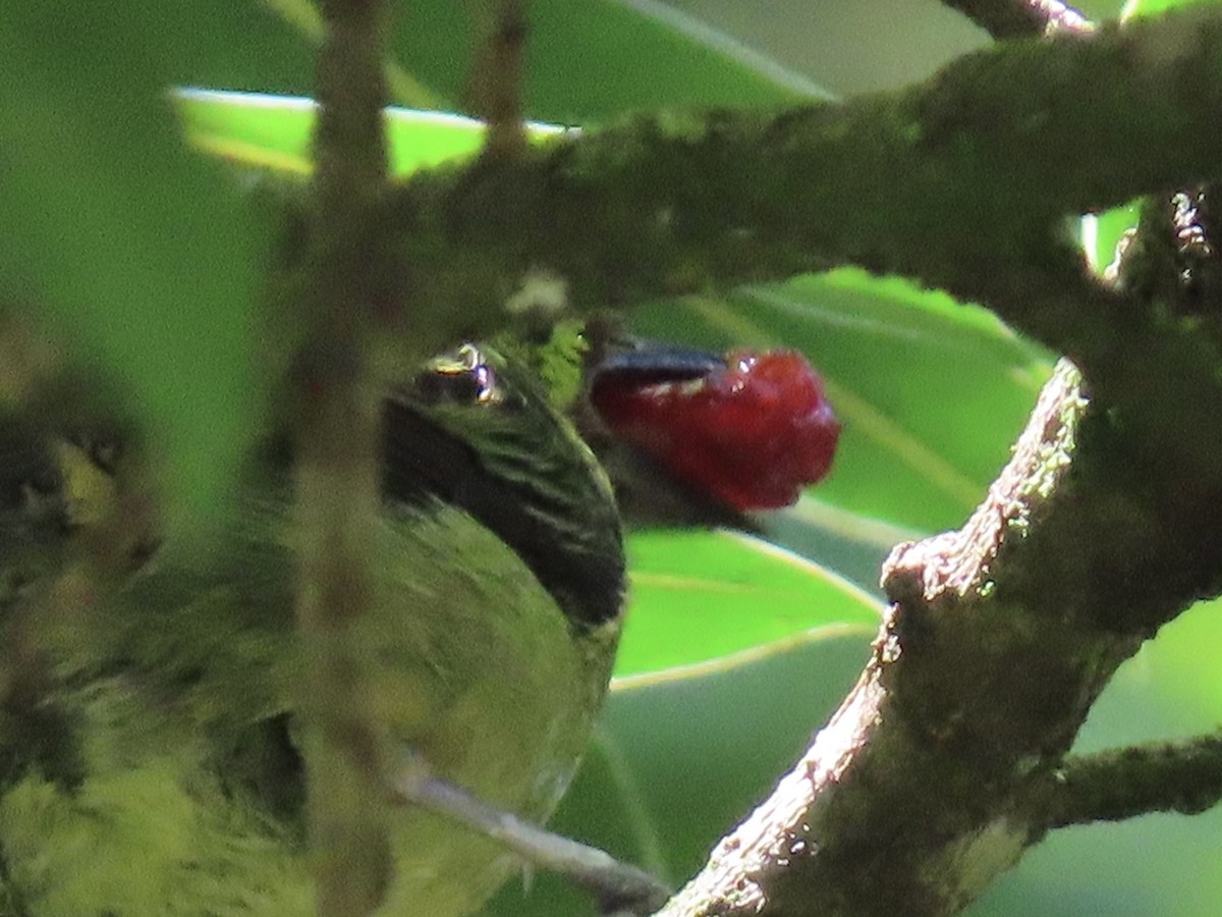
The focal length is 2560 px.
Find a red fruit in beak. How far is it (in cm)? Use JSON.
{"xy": [727, 423], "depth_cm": 17.1}
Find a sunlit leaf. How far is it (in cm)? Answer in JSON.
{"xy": [723, 598], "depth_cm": 20.5}
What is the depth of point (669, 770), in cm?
22.0
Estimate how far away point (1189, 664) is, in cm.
22.8
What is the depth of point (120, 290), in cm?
7.7
